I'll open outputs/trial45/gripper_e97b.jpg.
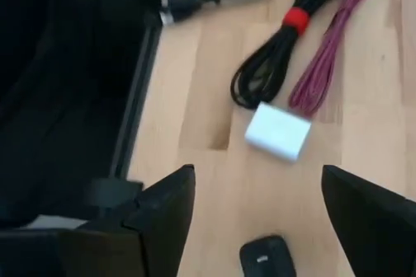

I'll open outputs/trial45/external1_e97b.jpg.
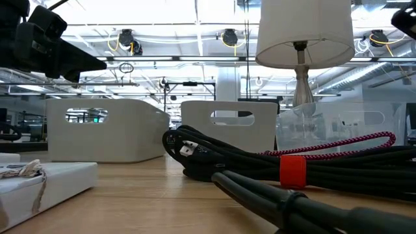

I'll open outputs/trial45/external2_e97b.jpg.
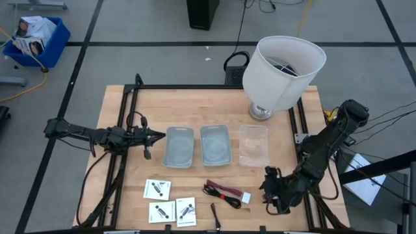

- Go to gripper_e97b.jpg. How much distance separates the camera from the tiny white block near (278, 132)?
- Approx. 205 millimetres.
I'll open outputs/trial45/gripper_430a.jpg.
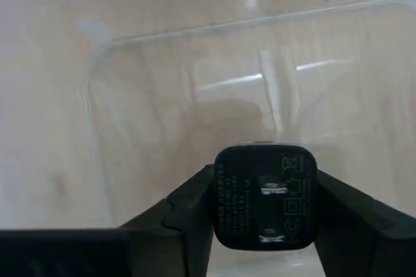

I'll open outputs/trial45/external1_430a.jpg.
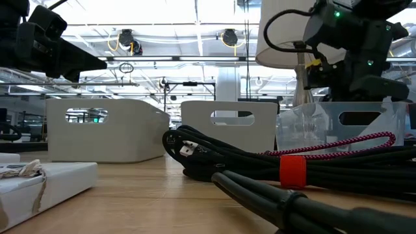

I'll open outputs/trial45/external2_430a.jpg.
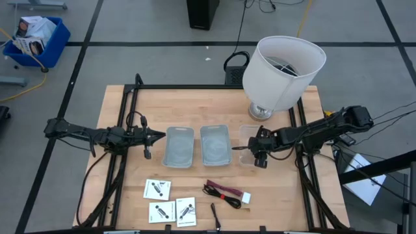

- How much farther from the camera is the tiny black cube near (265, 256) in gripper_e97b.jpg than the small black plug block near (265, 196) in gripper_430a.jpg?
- 97 millimetres.
